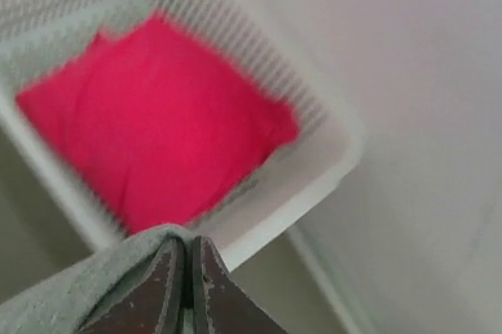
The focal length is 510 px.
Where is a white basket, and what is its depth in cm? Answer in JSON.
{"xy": [17, 3], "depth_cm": 49.9}
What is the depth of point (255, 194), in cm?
52.2
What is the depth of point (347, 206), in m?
0.52
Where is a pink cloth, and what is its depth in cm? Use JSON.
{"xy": [153, 115], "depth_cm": 48.9}
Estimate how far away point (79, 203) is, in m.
0.37
